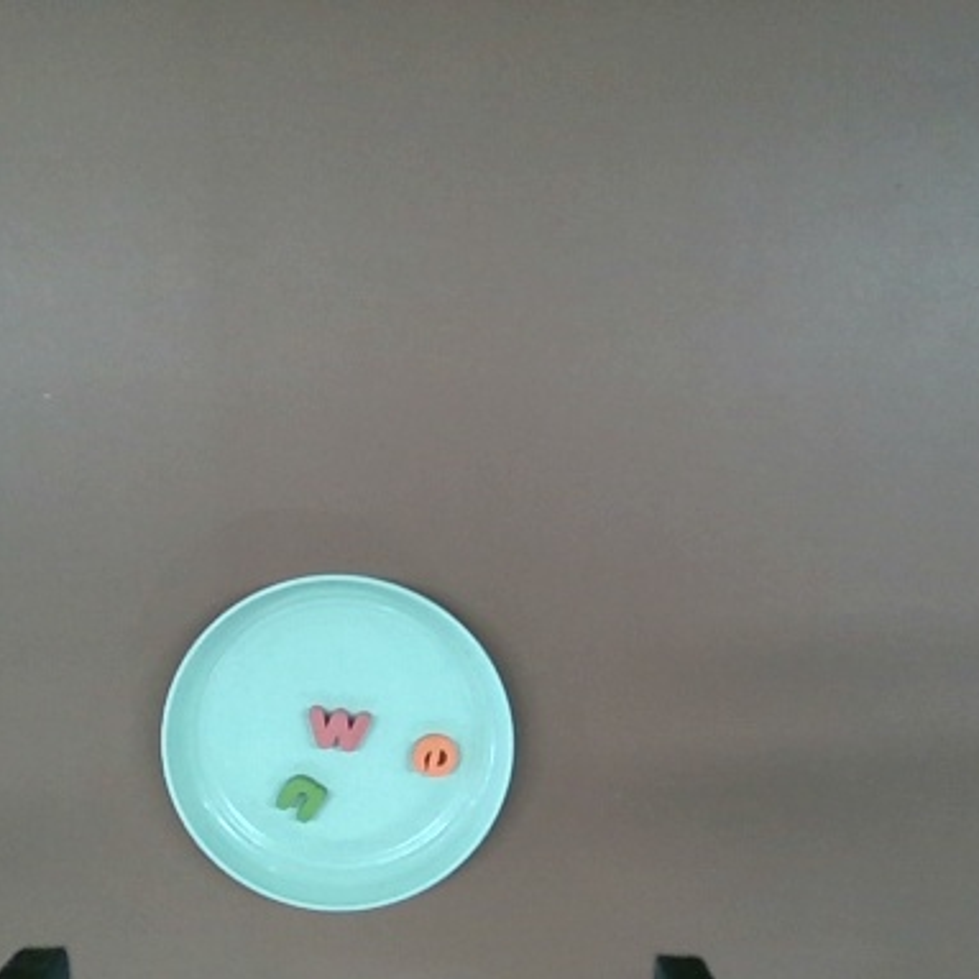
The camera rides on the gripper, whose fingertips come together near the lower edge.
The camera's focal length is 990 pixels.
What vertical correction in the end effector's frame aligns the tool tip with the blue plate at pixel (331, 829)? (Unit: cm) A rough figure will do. down 12
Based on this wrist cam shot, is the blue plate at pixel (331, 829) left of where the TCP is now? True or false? True
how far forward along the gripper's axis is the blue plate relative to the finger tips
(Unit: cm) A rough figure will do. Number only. 41
